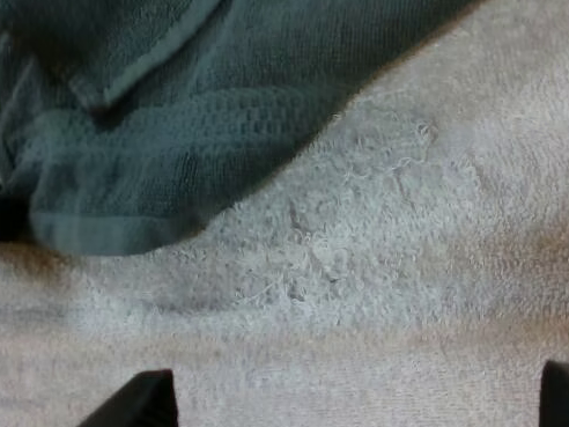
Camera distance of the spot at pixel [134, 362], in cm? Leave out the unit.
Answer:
30
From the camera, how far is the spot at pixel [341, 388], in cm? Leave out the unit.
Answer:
26
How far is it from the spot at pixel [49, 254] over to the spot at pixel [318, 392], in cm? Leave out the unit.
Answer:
14
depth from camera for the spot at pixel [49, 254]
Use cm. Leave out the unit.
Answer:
32
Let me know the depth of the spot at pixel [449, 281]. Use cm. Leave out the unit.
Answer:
25
